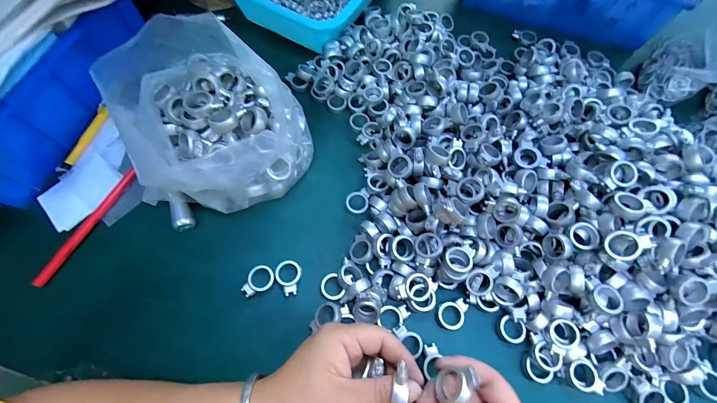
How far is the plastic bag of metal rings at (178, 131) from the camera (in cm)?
31.6
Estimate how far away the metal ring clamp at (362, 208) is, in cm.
35.2
